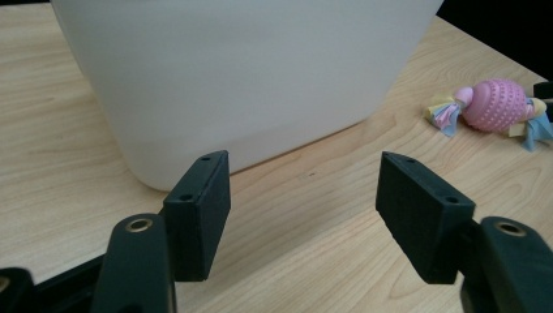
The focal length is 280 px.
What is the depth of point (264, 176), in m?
0.238
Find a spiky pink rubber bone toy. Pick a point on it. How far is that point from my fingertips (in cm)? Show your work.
Where the fingertips would meet: at (300, 175), depth ≈ 11.4 cm
Spiky pink rubber bone toy: at (494, 106), depth ≈ 29.1 cm
Forward = object depth − fingertip depth = 29.1 − 11.4 = 17.7 cm
Right of the fingertips ≈ 21.7 cm
Down from the fingertips ≈ -6.0 cm
Distance = √(forward² + right² + down²) = √(17.7² + 21.7² + (-6.0)²) = 28.6 cm
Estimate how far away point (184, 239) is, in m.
0.074
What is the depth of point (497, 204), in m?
0.262
